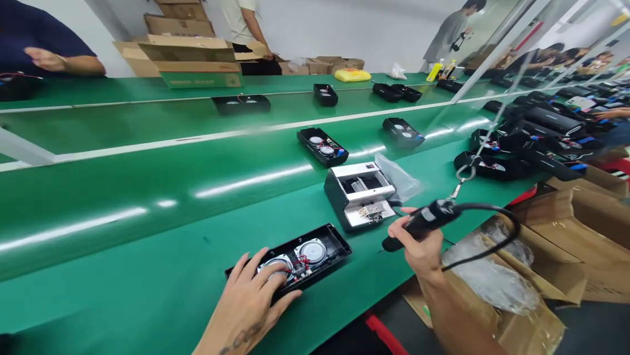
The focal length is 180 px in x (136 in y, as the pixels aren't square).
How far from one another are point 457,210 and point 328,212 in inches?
13.13

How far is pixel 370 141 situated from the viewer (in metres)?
0.809

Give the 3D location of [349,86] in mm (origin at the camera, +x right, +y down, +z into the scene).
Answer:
(249, -868, 1216)

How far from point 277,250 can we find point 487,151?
951mm

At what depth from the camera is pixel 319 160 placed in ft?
2.007

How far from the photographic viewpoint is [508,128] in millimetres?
815

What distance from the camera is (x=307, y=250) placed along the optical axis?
15.36 inches

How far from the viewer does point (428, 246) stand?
0.848ft

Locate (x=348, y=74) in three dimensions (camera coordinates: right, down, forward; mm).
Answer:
(242, -995, 1232)

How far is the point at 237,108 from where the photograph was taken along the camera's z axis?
0.852 meters

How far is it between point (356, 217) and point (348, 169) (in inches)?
6.01

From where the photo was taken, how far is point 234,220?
19.04 inches

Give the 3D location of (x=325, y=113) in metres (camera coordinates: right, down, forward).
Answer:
(0.064, -0.503, 1.027)

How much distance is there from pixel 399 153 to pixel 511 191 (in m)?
0.466

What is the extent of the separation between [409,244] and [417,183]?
18.7cm

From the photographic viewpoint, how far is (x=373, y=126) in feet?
2.676

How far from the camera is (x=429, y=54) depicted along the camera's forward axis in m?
2.271
